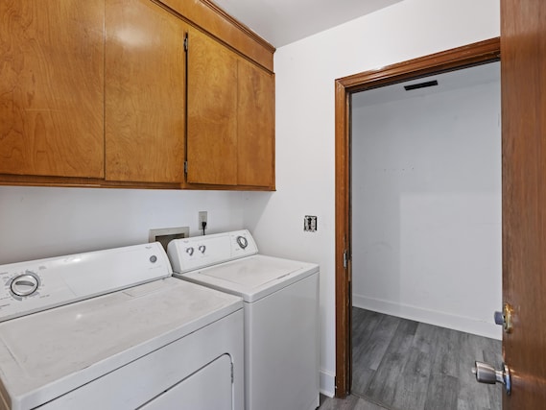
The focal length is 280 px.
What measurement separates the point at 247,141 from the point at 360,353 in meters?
2.00

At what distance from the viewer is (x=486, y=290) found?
2.76 m

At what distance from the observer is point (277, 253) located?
2184 millimetres

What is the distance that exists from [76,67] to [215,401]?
1.38 metres

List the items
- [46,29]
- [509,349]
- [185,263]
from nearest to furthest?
[509,349]
[46,29]
[185,263]

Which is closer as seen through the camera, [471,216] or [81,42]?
[81,42]

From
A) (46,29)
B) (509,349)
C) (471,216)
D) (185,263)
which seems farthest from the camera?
(471,216)

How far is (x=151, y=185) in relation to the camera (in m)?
1.35

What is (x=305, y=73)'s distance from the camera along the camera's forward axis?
6.60 ft

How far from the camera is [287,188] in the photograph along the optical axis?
2.13 meters

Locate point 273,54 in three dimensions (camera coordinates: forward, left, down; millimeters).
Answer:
(2161, -3, -1146)

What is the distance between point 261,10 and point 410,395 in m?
2.66

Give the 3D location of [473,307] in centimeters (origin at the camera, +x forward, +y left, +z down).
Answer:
(282, -192, 99)

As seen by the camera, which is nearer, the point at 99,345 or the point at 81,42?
the point at 99,345

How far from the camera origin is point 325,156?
6.37 ft

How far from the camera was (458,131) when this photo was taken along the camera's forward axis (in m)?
2.87

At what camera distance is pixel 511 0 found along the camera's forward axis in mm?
633

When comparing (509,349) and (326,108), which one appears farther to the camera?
(326,108)

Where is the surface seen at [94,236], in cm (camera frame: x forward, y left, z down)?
(144, 93, 17)

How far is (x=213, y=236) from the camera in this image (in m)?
1.87

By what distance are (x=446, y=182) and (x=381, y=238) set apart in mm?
861

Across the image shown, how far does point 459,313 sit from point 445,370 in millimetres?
825

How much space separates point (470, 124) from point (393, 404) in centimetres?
253
